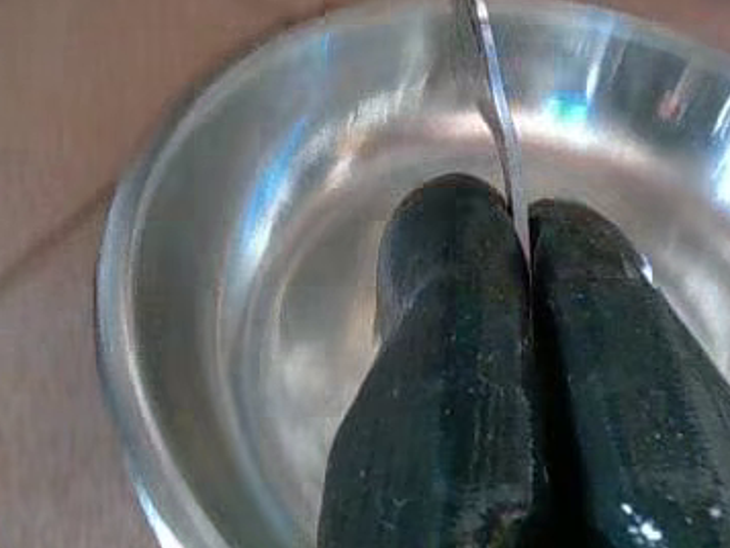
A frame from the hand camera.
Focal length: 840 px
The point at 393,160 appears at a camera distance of 7.5 inches.
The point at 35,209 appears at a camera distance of 7.0 inches.
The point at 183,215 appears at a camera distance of 6.0 inches.
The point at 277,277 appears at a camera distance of 6.6 inches.
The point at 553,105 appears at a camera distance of 8.2 inches.
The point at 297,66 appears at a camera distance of 6.9 inches.
